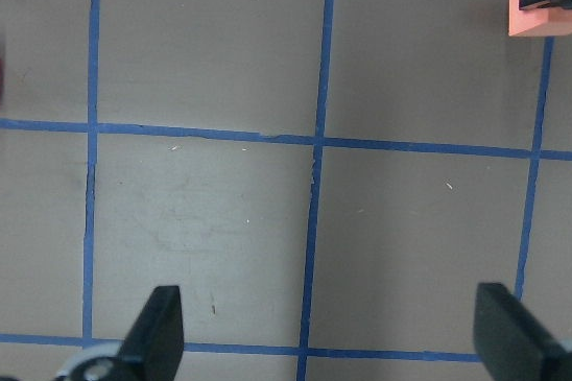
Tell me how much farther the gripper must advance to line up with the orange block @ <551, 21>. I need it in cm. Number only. 32.0
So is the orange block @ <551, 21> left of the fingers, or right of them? right
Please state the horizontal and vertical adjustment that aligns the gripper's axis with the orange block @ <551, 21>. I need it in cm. right: 21.8, up: 11.7
